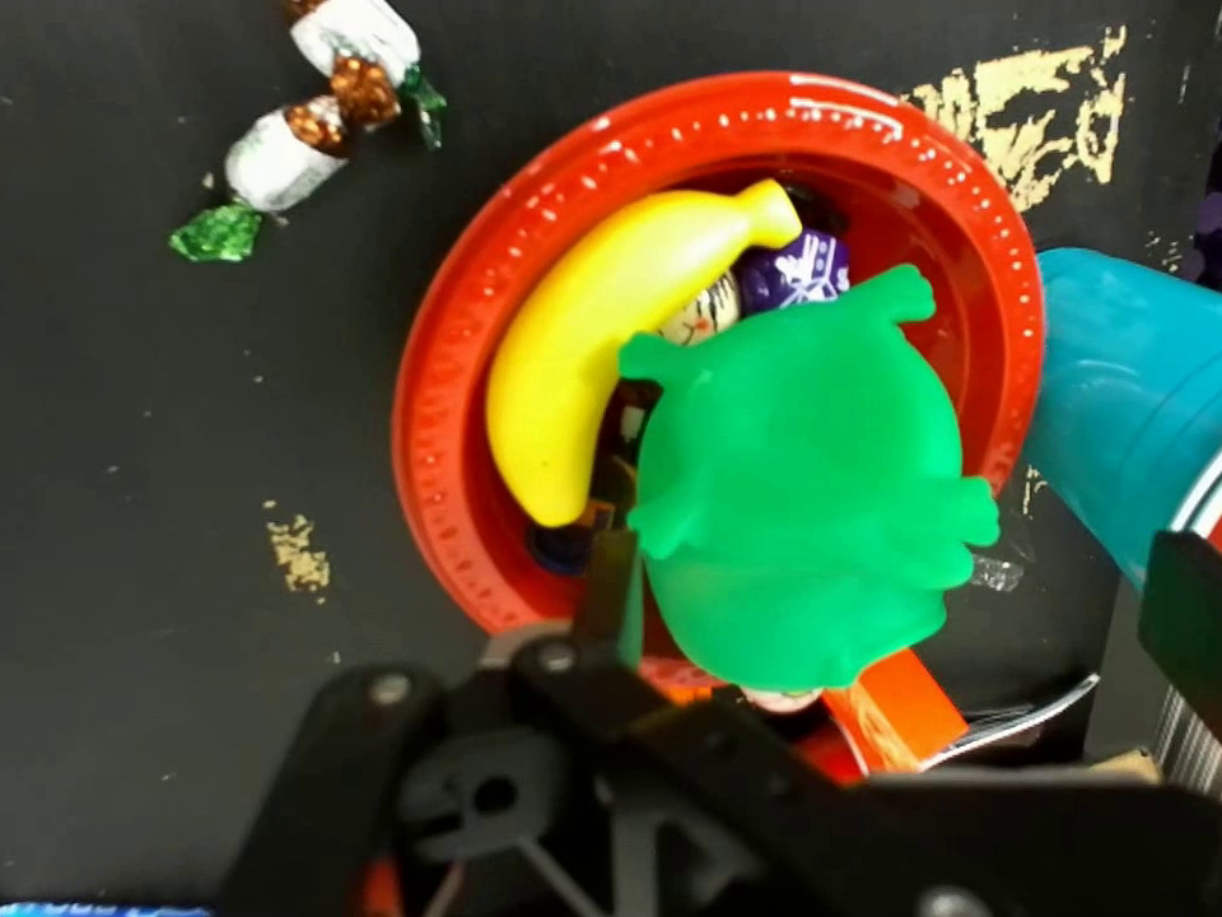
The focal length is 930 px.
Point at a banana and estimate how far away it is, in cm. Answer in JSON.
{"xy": [574, 344], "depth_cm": 20.6}
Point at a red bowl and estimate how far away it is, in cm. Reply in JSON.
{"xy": [441, 395], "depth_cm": 20.8}
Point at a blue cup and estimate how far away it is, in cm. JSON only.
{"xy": [1166, 395], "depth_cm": 21.7}
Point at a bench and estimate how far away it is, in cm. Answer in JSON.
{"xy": [85, 510], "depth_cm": 25.3}
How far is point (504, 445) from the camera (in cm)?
21.4
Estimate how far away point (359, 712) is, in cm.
10.2
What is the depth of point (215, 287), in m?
0.23
